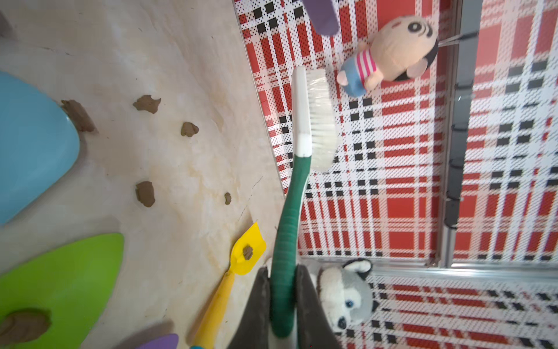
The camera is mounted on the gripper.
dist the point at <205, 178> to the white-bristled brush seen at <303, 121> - 22 cm
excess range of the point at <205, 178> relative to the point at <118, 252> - 13 cm
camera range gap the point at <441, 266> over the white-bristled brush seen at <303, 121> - 47 cm
